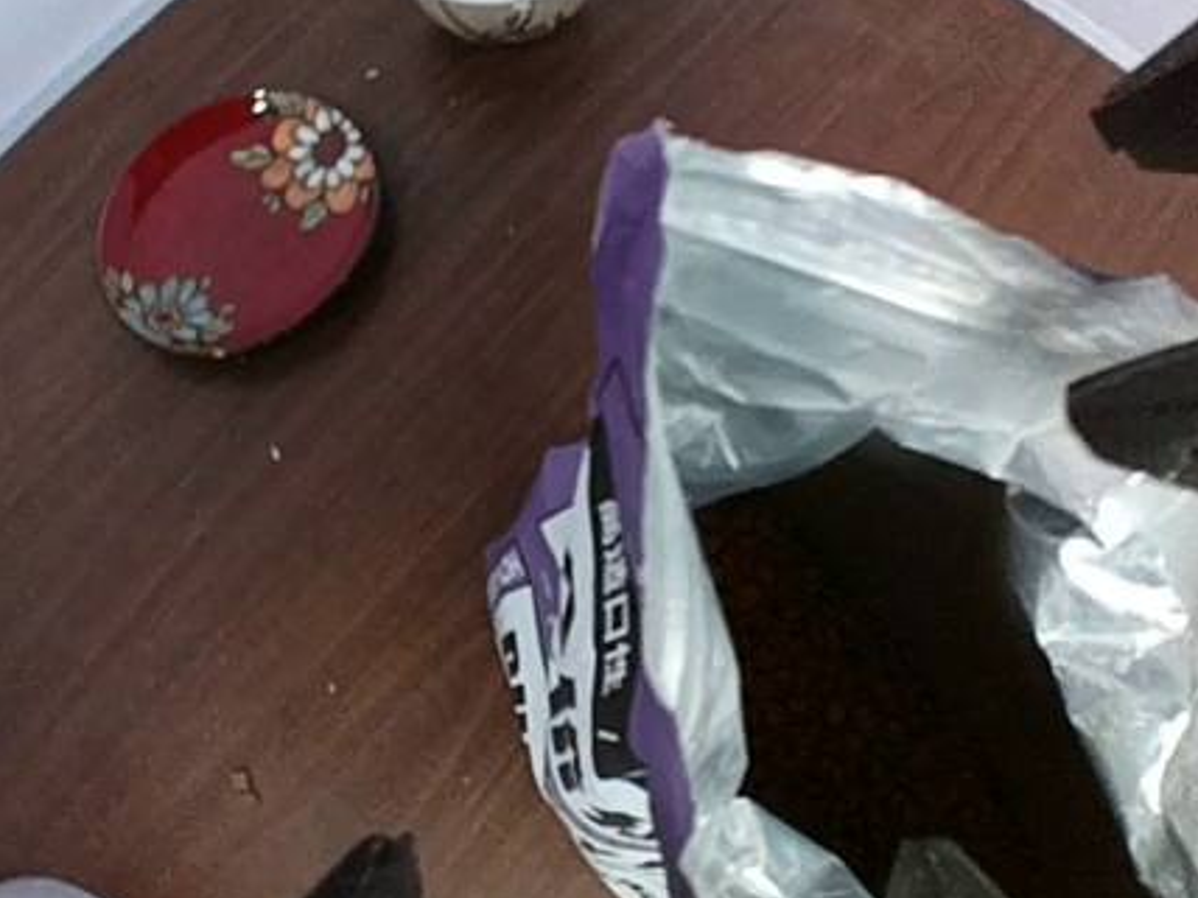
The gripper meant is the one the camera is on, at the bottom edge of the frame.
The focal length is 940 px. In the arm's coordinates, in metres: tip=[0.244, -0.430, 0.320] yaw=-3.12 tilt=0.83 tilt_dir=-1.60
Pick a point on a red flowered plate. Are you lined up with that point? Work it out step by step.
Red flowered plate: pixel (239, 222)
Where the gripper would land if lowered straight down: (621, 809)
Offset right in the image ≈ -0.203 m
Offset up in the image ≈ 0.275 m
Image right, in the arm's axes = (cos(yaw), sin(yaw)) = (cos(-3.12), sin(-3.12)) = (-1.000, -0.022)
Image up, in the arm's axes = (-sin(yaw), cos(yaw)) = (0.022, -1.000)
Move = offset right × image right + offset up × image up = -0.203 × (-1.000, -0.022) + 0.275 × (0.022, -1.000) = (0.209, -0.271) m
Goal = tip + move = (0.244, -0.430) + (0.209, -0.271) = (0.453, -0.701) m
Length of the move = √(0.209² + (-0.271)²) = 0.342 m
Lined up (within 0.02 m)? 0.342 ≥ 0.02, so no
